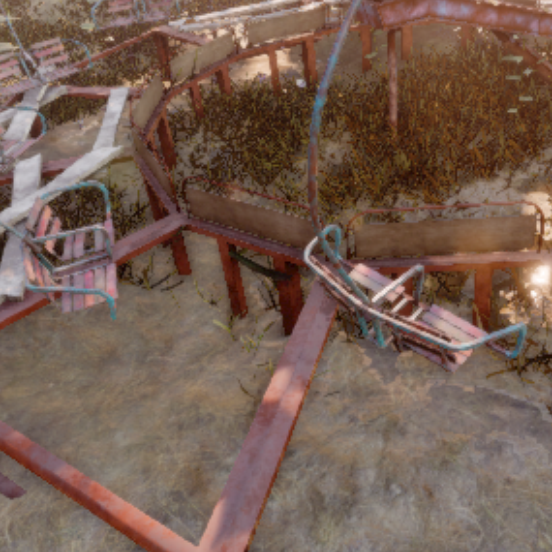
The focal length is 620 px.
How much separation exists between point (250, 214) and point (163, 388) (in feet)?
6.08

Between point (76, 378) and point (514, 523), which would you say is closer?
point (514, 523)

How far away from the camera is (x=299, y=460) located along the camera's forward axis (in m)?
5.01

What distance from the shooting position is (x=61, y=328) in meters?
7.03

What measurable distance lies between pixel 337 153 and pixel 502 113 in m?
2.26

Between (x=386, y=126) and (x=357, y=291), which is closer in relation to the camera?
(x=357, y=291)

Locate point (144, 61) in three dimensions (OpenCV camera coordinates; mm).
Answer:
(-2912, -4817, 13462)

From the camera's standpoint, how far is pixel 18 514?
5011 millimetres

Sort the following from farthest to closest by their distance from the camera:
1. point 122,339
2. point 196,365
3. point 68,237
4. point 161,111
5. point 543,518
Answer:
1. point 161,111
2. point 122,339
3. point 196,365
4. point 68,237
5. point 543,518

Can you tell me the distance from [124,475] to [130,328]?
2.08 meters

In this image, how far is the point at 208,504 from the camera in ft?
15.8

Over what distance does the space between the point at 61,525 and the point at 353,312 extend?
9.23ft

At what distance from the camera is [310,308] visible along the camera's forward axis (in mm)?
4944

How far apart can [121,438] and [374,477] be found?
2.20 meters

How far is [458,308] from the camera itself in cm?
633

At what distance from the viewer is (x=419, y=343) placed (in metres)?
3.47

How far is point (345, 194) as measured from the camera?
754 centimetres

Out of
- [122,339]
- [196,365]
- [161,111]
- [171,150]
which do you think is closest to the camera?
[196,365]

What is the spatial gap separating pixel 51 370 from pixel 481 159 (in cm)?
530

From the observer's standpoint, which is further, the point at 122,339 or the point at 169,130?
the point at 169,130

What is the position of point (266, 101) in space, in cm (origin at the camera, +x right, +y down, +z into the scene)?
(-15, -285, 980)

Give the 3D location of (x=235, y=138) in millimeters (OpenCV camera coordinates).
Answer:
(-591, -2065, 9027)

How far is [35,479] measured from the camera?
5.28 meters
